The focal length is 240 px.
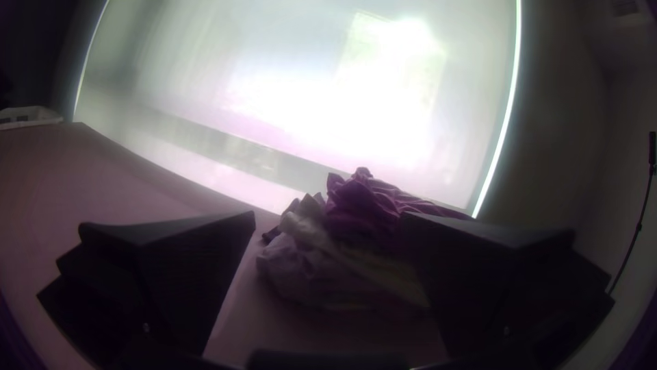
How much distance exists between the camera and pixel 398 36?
632mm

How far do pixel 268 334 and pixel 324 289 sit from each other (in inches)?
3.83

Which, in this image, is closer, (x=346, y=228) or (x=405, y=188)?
(x=346, y=228)

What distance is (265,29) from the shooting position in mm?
628

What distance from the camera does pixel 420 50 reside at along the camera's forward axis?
0.64 metres

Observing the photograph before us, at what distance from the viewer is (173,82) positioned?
0.64 meters

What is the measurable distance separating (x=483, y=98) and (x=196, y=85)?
0.94 metres

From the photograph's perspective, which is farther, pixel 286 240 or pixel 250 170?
pixel 250 170

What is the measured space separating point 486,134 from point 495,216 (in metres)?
0.30

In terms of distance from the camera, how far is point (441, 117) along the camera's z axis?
66.0 cm

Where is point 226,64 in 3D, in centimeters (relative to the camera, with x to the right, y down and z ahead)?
(-31.8, -28.5, 63.8)

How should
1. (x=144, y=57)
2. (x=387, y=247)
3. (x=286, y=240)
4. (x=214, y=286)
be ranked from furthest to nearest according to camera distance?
(x=144, y=57) > (x=286, y=240) > (x=387, y=247) > (x=214, y=286)

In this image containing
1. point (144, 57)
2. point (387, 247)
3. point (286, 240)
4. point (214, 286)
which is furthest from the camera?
point (144, 57)

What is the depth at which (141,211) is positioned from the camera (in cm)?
32.4

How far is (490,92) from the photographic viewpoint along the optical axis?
2.126 ft

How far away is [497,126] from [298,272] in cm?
77.3

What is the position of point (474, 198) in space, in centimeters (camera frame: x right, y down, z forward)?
(49.9, 14.2, 68.9)

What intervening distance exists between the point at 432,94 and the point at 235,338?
73.9cm

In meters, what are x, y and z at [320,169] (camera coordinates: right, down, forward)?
(-0.025, 0.036, 0.673)

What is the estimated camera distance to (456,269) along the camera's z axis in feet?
0.20

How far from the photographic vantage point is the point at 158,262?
0.04 meters

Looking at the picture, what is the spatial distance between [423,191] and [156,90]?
96.5 cm

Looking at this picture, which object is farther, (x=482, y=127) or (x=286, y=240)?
(x=482, y=127)
